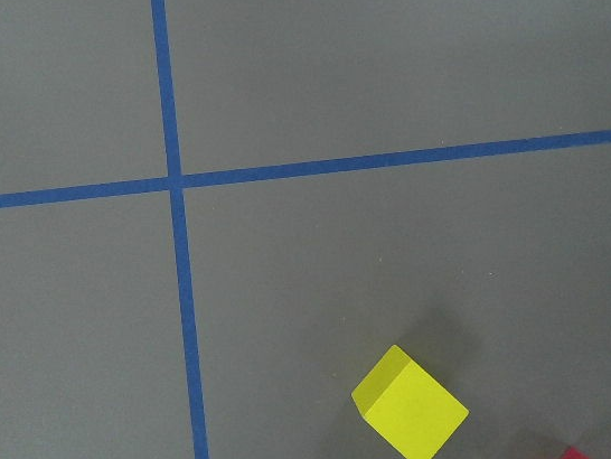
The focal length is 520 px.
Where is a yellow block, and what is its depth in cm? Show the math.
Position in the image: (407, 406)
Edges: (369, 372), (444, 441)
Apparent size = √((444 - 369)² + (441 - 372)²) = 102 px
Actual size ≈ 6.6 cm
Distance = focal length · actual size / apparent size = 520 · 6.6 / 102 = 33.6 cm
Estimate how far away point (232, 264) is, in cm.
38.9
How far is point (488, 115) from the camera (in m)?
0.40
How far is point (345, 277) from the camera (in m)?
0.39
